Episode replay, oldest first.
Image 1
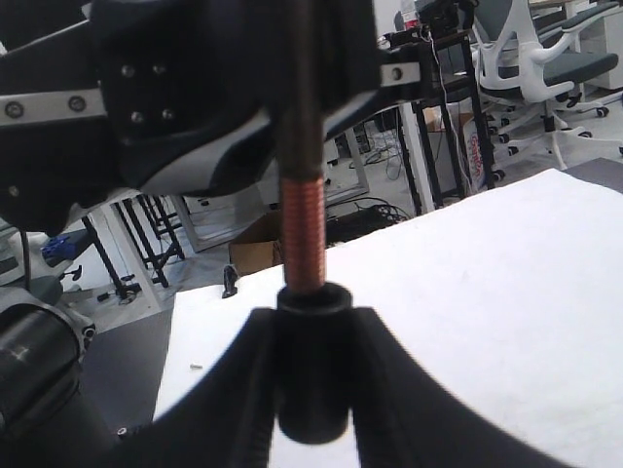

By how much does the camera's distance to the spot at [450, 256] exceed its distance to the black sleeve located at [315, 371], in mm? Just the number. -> 486
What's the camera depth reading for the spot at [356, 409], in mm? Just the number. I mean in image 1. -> 104
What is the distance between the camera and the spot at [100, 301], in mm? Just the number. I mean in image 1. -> 2541
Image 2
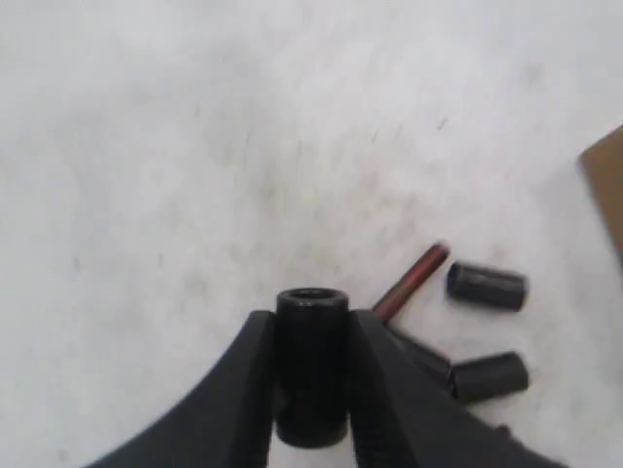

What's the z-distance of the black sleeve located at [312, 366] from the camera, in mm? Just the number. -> 107
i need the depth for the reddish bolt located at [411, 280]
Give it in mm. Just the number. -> 232
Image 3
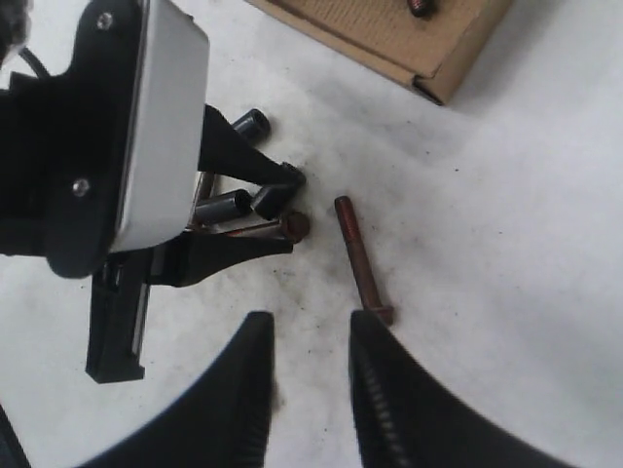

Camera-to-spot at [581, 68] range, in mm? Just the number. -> 219
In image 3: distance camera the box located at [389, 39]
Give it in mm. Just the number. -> 270
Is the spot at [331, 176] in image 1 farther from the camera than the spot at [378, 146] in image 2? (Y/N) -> Y
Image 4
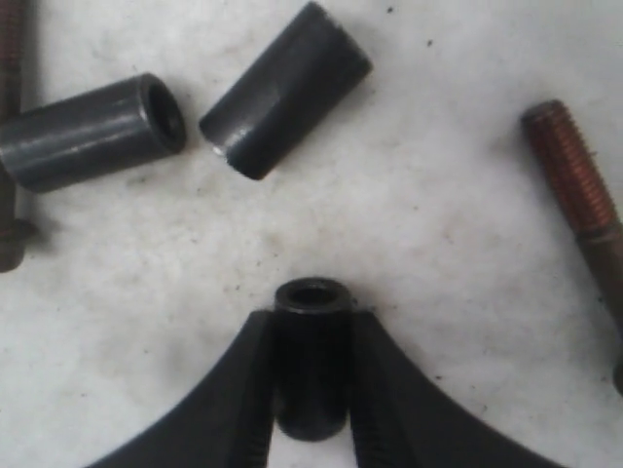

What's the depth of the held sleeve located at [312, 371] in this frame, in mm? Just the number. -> 104
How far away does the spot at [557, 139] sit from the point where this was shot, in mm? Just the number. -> 98
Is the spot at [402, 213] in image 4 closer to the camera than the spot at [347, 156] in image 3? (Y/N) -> Y
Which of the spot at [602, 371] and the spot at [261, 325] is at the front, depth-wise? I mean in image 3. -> spot at [261, 325]
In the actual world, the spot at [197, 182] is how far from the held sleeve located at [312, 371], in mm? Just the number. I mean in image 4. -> 50
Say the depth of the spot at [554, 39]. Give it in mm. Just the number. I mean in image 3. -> 227
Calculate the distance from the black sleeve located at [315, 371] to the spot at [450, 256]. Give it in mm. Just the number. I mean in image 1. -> 515
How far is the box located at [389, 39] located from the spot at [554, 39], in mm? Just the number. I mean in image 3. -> 84
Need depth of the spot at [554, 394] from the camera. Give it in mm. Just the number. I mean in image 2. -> 234
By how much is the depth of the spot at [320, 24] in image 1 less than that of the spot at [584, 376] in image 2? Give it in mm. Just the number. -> 152
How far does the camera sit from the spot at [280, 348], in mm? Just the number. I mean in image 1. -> 106
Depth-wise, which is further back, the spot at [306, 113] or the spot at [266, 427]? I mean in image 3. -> spot at [306, 113]
